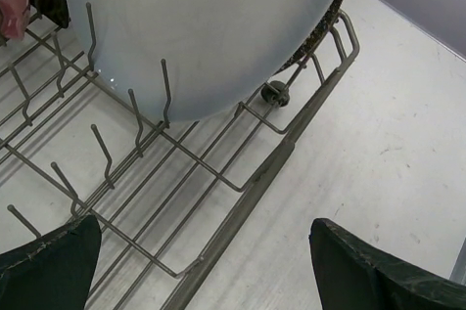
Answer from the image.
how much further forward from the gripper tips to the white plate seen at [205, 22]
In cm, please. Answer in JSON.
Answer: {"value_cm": 20.3}
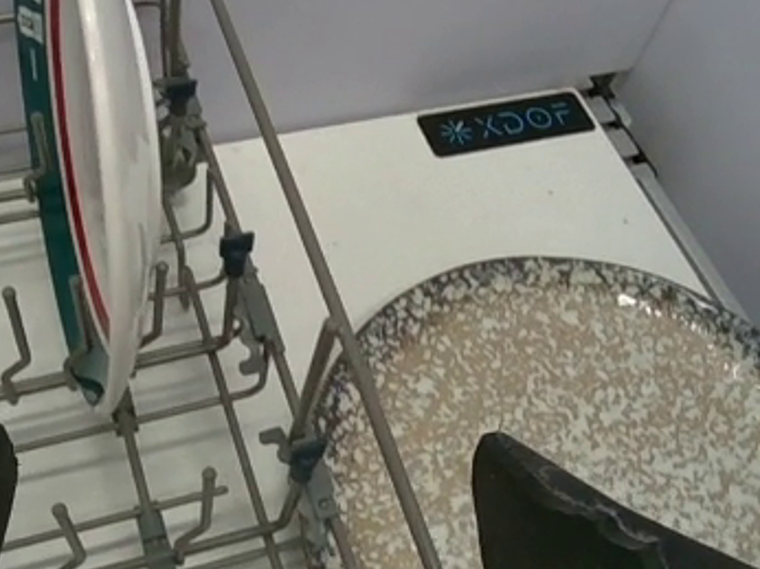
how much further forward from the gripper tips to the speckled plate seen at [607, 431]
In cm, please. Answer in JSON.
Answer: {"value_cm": 15.7}
